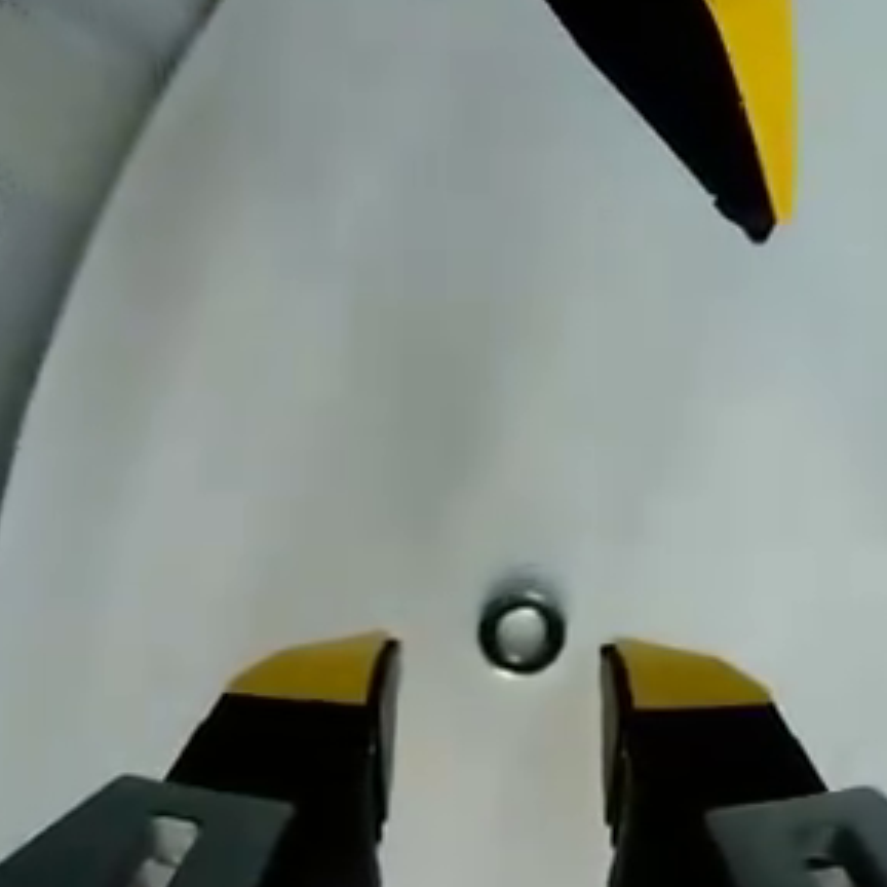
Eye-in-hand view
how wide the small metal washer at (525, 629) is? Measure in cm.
approx. 1.9 centimeters
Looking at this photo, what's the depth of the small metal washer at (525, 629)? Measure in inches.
approx. 5.3 inches
